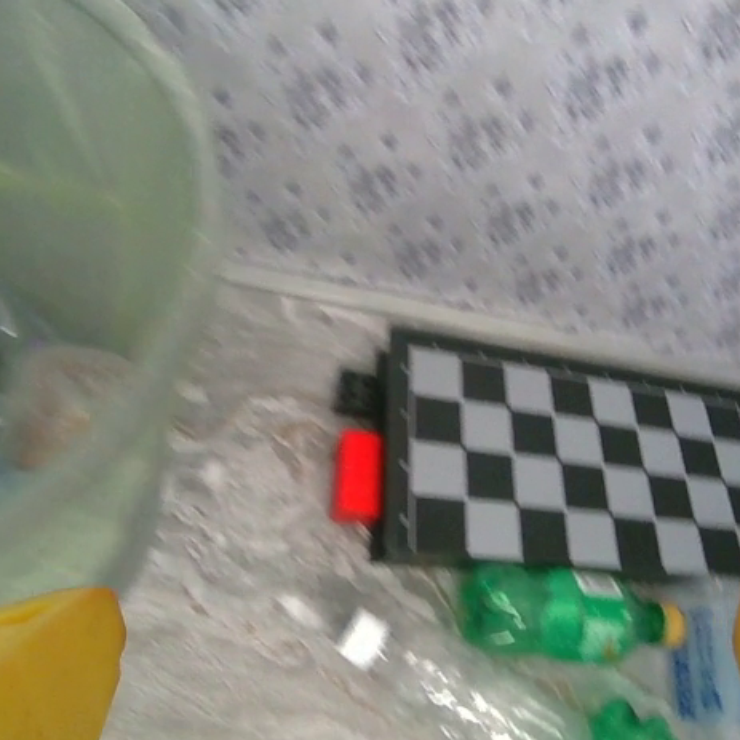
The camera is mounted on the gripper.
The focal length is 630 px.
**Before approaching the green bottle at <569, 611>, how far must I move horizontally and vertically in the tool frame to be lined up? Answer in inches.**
3.8 inches to the right, then 9.4 inches down

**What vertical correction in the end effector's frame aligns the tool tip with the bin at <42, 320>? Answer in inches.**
2.2 inches down

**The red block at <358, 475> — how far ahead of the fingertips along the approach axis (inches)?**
11.8 inches

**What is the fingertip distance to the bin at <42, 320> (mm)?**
376 millimetres

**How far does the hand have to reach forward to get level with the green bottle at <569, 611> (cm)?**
23.8 centimetres

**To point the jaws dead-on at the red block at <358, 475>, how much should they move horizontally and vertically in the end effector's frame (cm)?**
4.5 centimetres to the left, then 17.4 centimetres down

